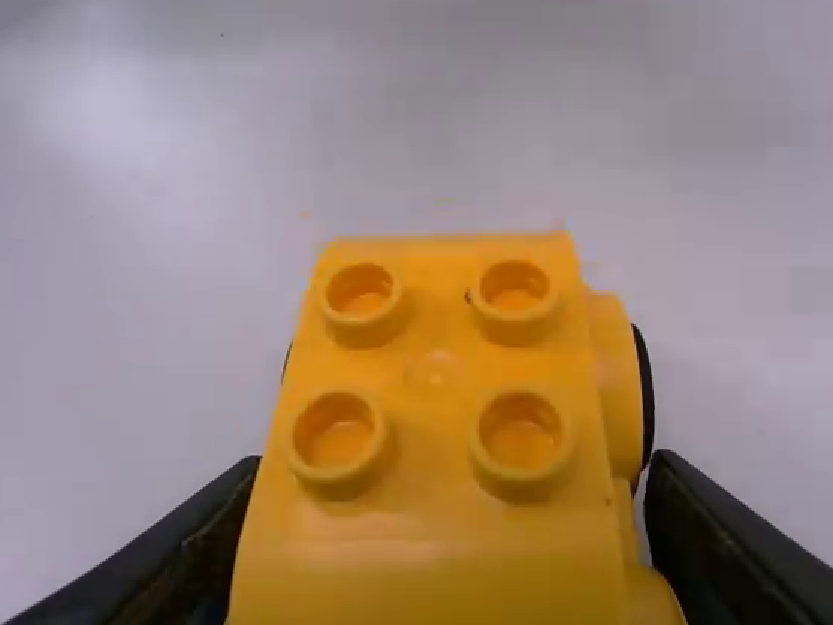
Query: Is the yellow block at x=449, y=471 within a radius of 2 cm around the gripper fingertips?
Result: No
